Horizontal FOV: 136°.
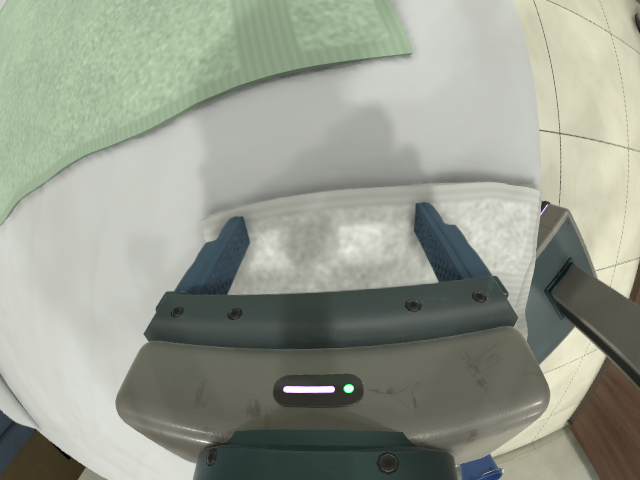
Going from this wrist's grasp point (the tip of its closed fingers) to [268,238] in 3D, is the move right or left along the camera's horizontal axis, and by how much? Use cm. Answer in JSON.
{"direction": "left", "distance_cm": 3.9}

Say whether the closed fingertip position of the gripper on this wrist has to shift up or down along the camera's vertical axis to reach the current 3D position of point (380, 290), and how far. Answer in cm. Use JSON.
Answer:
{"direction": "down", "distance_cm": 2.5}

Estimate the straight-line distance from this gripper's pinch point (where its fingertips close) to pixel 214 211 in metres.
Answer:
0.08

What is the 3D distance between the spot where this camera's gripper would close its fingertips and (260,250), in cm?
4.9

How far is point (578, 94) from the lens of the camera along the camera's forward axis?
0.59m

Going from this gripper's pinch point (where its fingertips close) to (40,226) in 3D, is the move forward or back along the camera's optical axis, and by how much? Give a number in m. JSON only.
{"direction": "forward", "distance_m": 0.023}

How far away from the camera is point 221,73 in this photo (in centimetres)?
14.1

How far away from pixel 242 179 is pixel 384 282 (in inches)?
4.49

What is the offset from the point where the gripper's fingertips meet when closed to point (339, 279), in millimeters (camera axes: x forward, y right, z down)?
(9, 7, 36)

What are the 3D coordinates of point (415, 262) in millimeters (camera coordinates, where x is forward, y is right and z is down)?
(166, 62, 15)

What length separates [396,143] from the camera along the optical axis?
0.508 ft

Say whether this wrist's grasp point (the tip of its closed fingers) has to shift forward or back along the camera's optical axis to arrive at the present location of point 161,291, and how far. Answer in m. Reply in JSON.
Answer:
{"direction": "forward", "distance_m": 0.032}

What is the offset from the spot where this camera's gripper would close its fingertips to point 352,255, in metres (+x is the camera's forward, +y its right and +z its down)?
(0.003, 0.014, 0.020)

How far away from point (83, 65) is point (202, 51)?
13.6 centimetres

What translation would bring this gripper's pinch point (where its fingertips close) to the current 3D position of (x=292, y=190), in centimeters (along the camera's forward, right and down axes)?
(0.3, -2.3, -2.1)

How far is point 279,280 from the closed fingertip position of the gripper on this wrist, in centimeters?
5.1

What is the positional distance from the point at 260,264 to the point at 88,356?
31.4 cm

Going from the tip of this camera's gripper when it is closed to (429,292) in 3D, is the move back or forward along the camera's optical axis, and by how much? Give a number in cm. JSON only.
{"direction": "back", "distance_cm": 9.1}

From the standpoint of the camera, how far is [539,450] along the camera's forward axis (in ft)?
3.68

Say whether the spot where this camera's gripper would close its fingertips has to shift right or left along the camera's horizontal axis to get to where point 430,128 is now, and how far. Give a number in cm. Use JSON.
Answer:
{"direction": "right", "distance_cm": 6.4}
